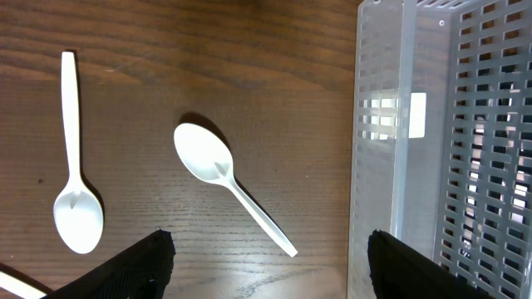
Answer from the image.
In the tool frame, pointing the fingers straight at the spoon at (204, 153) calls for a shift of 5.5 cm left and 3.4 cm down.
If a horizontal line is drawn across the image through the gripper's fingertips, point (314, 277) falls below it.
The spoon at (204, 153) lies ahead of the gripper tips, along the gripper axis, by 13.9 cm.
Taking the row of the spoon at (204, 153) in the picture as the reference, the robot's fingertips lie below it.
